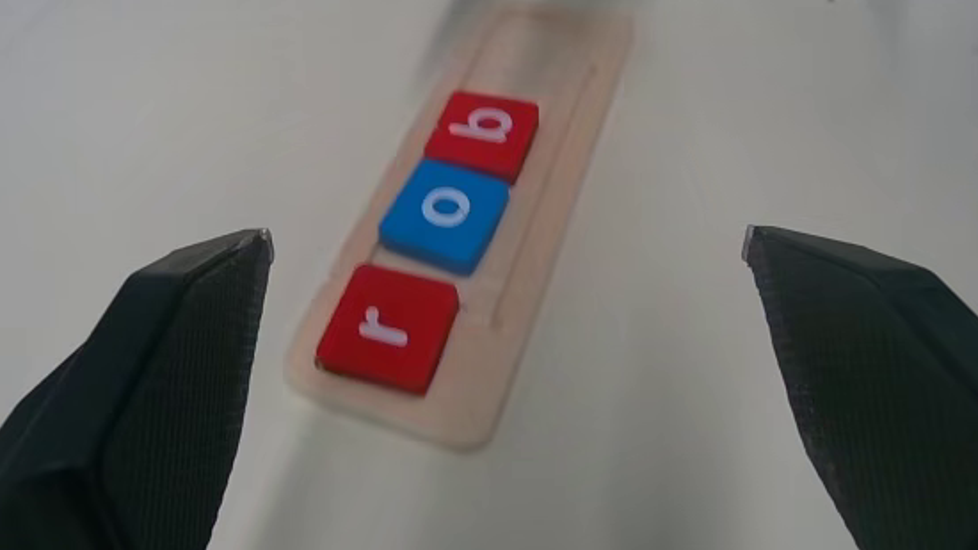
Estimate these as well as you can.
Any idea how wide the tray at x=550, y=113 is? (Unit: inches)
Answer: roughly 2.4 inches
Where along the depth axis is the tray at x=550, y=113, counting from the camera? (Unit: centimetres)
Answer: roughly 24.3 centimetres
